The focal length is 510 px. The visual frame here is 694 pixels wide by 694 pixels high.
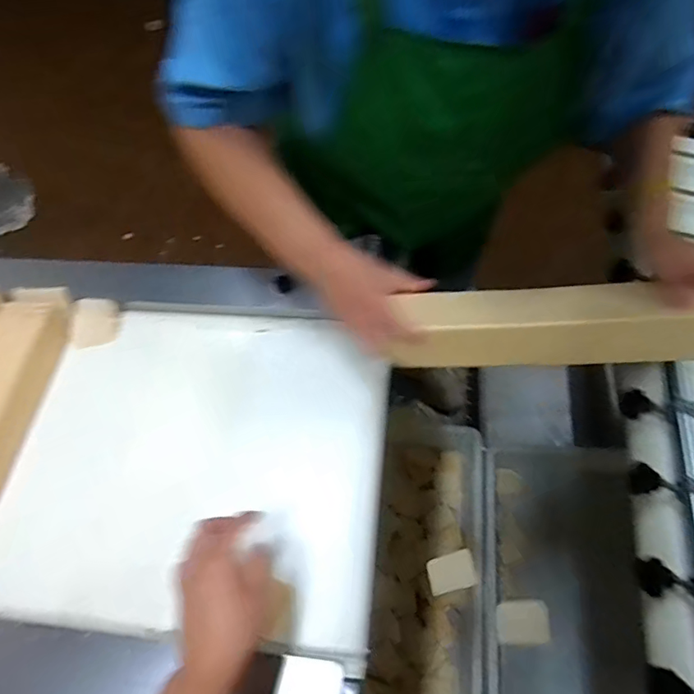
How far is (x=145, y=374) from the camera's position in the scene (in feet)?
2.23

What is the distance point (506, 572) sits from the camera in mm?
1396

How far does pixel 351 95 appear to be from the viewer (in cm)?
50.5

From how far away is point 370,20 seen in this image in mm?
460

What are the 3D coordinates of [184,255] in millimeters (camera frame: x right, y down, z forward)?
(-664, -376, 2067)

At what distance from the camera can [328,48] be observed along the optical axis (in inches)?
18.55

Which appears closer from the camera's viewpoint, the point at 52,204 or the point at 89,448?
the point at 89,448

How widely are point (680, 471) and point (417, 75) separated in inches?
20.16

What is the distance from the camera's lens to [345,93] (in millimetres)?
504

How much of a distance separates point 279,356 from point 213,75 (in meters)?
0.35

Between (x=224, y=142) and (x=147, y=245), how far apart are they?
169.4 centimetres

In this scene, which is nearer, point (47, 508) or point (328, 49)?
point (328, 49)

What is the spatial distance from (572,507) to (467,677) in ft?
1.74

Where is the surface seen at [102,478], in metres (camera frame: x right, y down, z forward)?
(-0.298, 0.160, 0.619)

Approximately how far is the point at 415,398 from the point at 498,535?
1.472ft

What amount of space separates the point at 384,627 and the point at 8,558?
2.982ft

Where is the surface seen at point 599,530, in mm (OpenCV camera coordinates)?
(689, 498, 1384)

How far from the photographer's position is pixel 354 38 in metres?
0.47

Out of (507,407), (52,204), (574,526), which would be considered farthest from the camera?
(52,204)

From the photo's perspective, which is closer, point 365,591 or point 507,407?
point 365,591

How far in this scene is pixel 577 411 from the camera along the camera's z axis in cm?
160.8

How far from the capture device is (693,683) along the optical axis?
0.48 m

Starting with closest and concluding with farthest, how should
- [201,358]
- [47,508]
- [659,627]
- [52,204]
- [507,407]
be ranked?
[659,627]
[47,508]
[201,358]
[507,407]
[52,204]
